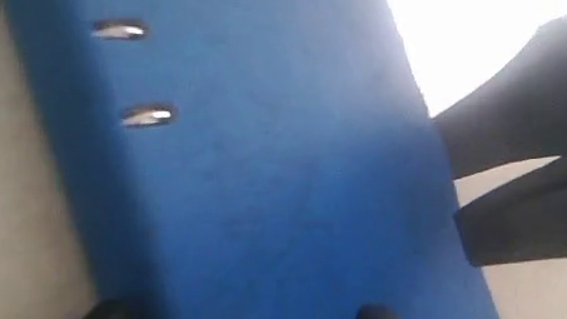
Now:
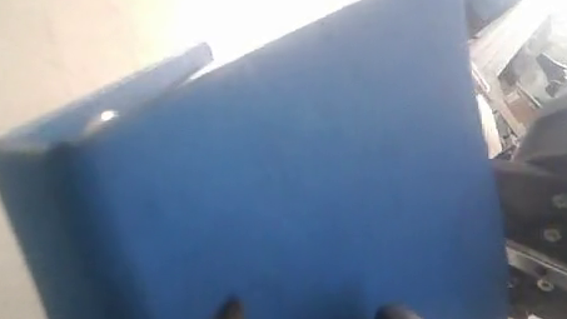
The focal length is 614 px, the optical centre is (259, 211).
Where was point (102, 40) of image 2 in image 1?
out of view
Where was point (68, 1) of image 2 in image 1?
out of view
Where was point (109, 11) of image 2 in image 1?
out of view
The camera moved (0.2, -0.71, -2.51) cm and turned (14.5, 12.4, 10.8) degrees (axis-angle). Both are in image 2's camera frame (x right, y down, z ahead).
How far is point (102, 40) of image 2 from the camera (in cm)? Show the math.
Match in image 1: out of view, so can't triangulate
Depth by eye ≈ 30.5 cm
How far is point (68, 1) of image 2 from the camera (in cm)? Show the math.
Match in image 1: out of view, so can't triangulate
Depth by eye ≈ 30.1 cm
